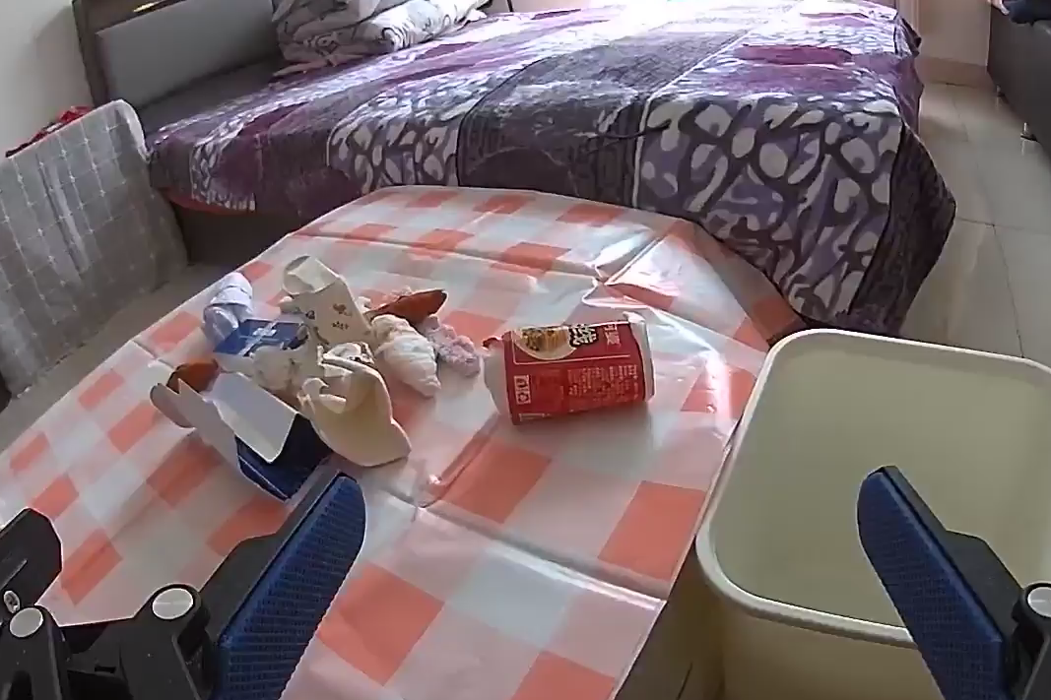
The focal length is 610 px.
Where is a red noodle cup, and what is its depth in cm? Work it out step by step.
Location: (567, 369)
Endpoints: (486, 382), (650, 354)
Size in pixels = √((650 - 486)² + (382 - 354)²) = 166 px
Real size ≈ 10.0 cm
Depth = focal length · real size / size in pixels = 610 · 10.0 / 166 = 36.7 cm
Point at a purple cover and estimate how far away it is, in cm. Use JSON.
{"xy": [764, 125], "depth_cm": 60.2}
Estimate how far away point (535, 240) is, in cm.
57.3
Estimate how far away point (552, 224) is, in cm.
60.6
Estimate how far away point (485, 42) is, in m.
1.473
